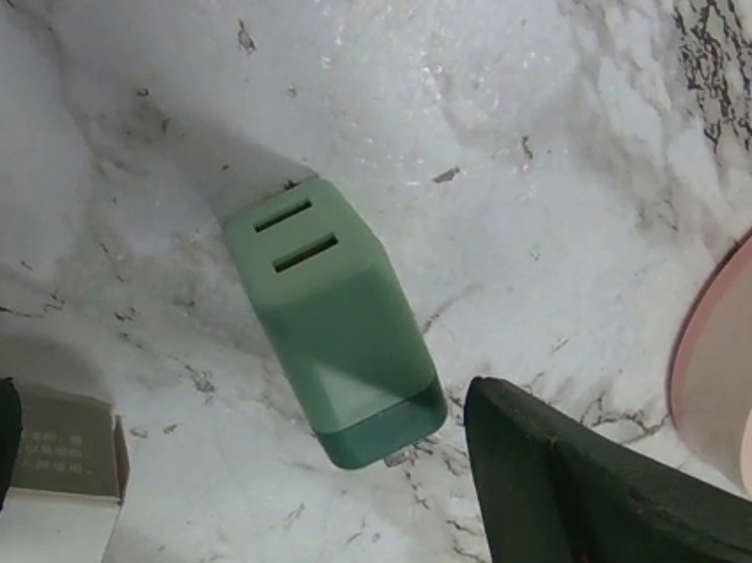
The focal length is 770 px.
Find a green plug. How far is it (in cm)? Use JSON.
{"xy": [340, 330], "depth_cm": 13.6}
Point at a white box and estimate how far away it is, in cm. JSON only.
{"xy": [32, 551], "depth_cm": 15.1}
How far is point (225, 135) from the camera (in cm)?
15.6
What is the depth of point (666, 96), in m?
0.17
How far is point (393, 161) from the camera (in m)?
0.17
